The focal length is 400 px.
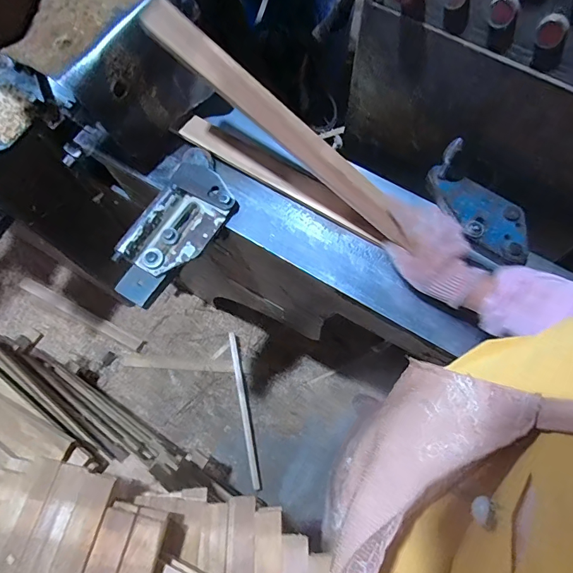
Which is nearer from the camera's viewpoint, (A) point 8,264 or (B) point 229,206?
(B) point 229,206

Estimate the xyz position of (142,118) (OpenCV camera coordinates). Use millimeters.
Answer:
(-220, -257, 635)

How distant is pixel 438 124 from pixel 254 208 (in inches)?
12.28

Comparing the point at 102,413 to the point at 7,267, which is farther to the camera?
the point at 7,267

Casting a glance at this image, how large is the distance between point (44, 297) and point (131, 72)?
3.565 feet

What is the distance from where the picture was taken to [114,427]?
38.71 inches

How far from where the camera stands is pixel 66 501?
0.552 meters

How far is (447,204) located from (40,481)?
2.332 ft

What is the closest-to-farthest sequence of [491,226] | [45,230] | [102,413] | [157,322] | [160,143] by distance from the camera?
[491,226]
[160,143]
[45,230]
[102,413]
[157,322]

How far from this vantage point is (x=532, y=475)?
0.660 ft

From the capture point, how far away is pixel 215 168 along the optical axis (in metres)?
0.686

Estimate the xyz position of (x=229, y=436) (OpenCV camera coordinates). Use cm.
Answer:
(-18.3, 48.4, 129.7)

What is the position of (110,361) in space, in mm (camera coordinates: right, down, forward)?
(-588, 251, 1370)

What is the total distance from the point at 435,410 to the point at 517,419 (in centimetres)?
6.3

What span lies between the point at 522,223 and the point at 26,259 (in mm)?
1559

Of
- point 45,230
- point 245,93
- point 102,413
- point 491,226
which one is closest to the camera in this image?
point 245,93

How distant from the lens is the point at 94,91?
0.568 meters

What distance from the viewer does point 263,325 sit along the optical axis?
54.34 inches

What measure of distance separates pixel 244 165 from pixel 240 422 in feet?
2.977

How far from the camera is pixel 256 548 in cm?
60.1

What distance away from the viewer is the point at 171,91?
0.655m

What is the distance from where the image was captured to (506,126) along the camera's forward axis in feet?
1.812
